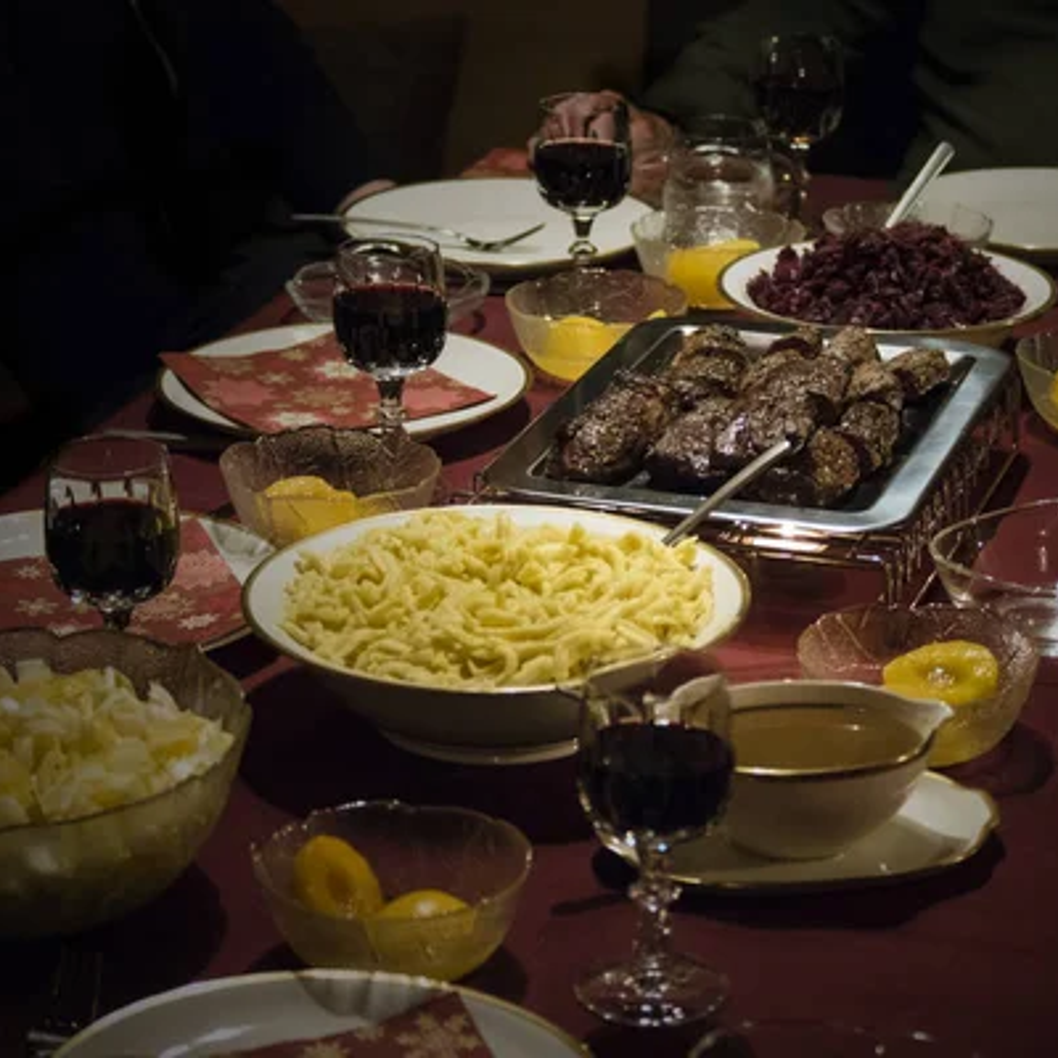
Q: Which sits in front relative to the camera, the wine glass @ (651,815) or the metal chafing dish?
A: the wine glass
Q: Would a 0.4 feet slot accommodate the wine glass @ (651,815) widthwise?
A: yes
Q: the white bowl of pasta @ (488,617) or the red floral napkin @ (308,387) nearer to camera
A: the white bowl of pasta
